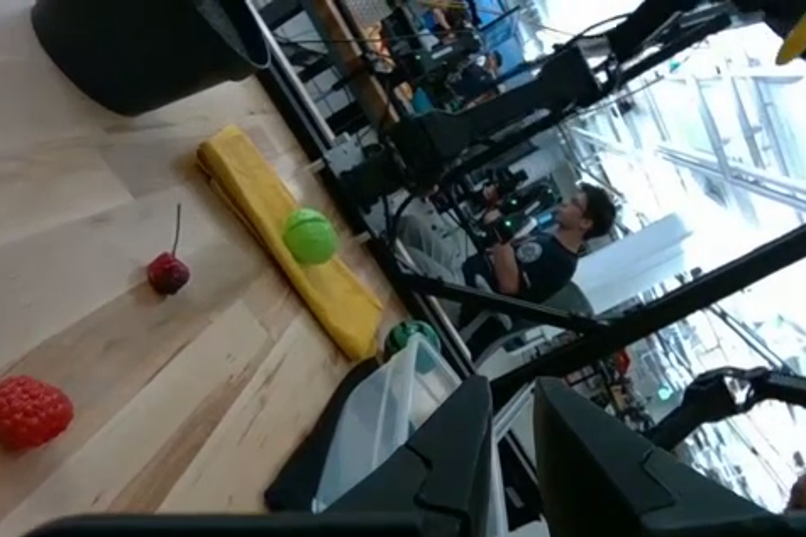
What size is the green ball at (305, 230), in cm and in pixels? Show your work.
Real size ≈ 5.1 cm
Edges: (292, 213), (326, 259)
Size in the image = √((326 − 292)² + (259 − 213)²) = 57 px
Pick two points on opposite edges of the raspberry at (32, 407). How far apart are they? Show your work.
Real size ≈ 2.6 cm
Edges: (32, 378), (32, 448)
Size in the image = 448 − 378 = 70 px
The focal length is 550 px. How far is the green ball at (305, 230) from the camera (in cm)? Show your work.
Distance from the camera = focal length × real size / size in the image = 550 × 5.1 / 57 = 49.2 cm
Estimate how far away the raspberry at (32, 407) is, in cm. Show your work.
Distance from the camera = focal length × real size / size in the image = 550 × 2.6 / 70 = 20.4 cm
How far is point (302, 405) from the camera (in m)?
0.411
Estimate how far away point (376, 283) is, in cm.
72.9
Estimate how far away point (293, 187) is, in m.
0.606
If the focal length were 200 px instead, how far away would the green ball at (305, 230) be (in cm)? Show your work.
Distance from the camera = focal length × real size / size in the image = 200 × 5.1 / 57 = 17.9 cm
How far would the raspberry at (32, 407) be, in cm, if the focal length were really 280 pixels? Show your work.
Distance from the camera = focal length × real size / size in the image = 280 × 2.6 / 70 = 10.4 cm
